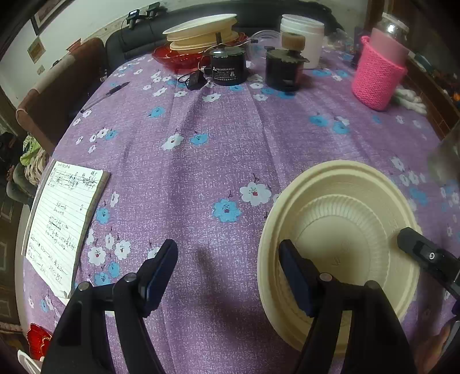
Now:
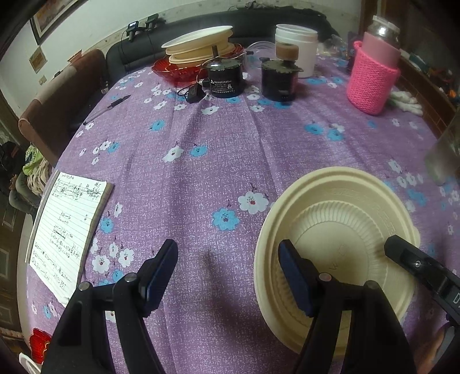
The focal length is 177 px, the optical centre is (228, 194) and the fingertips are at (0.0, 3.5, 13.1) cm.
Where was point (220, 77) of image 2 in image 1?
[223, 64]
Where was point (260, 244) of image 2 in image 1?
[265, 239]
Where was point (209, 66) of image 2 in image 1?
[212, 52]
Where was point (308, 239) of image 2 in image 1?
[311, 233]
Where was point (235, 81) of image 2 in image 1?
[238, 69]
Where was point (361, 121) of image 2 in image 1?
[366, 116]
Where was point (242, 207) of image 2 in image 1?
[244, 199]
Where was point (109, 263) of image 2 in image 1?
[105, 255]
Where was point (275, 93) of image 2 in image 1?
[279, 82]
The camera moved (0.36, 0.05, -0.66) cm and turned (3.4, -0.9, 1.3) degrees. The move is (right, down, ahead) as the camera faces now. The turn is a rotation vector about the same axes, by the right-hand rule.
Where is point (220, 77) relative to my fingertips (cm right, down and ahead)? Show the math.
Same point in image 1: (223, 64)
Lens distortion: too large to triangulate
Depth ≈ 21.9 cm
Right of the camera ≈ -1.1 cm
Down from the camera ≈ -17.2 cm
From the fingertips = (right, down, depth) - fingertips = (-1.1, -17.2, 21.9) - (0.0, 3.5, 13.1) = (-1.1, -20.7, 8.8) cm
Between the fingers? no
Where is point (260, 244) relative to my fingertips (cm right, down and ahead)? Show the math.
Same point in image 1: (265, 239)
Lens distortion: too large to triangulate
Depth ≈ 10.1 cm
Right of the camera ≈ 1.9 cm
Down from the camera ≈ 3.0 cm
From the fingertips = (right, down, depth) - fingertips = (1.9, 3.0, 10.1) - (0.0, 3.5, 13.1) = (1.9, -0.5, -3.0) cm
Between the fingers? maybe
